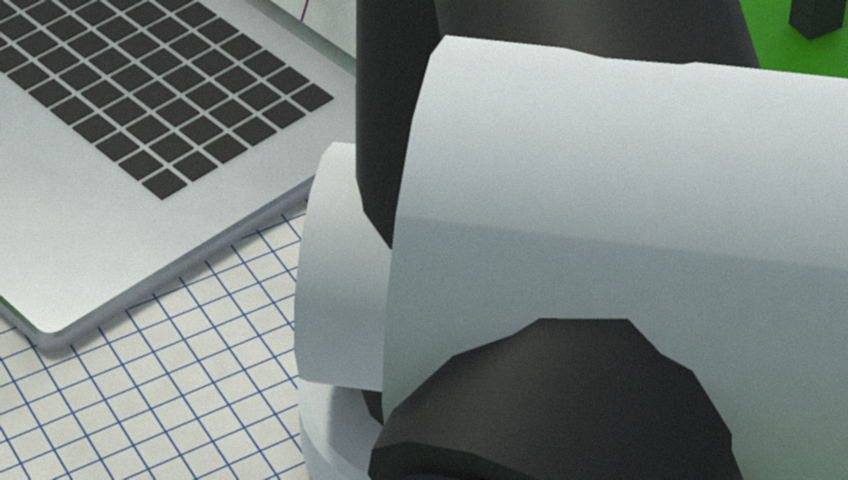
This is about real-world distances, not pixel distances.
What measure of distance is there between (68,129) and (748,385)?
2.123 feet

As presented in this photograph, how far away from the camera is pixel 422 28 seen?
0.698 m

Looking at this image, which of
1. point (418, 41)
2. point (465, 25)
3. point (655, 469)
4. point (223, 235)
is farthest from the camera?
point (223, 235)

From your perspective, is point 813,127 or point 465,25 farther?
point 465,25

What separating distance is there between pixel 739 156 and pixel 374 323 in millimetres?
364

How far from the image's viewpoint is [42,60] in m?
1.042

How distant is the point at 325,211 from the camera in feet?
2.523

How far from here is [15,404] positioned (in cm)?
88.8

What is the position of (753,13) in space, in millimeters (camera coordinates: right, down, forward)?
(391, -269, 2374)

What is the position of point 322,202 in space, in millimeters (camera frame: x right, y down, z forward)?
(-39, -14, 770)

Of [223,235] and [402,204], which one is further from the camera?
[223,235]

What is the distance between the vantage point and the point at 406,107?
72.1 cm

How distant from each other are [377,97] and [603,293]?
0.328 m

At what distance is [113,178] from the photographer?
977 millimetres

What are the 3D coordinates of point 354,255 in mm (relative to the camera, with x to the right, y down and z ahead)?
(-26, 6, 762)

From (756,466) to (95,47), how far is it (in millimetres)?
687

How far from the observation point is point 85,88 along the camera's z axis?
1027 millimetres

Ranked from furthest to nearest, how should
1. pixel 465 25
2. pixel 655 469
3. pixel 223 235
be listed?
1. pixel 223 235
2. pixel 465 25
3. pixel 655 469

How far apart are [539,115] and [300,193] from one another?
0.557 meters

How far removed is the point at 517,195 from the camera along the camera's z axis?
0.416 meters

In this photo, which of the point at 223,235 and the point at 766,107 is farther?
the point at 223,235

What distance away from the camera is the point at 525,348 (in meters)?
0.411

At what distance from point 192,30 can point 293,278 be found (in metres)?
0.185
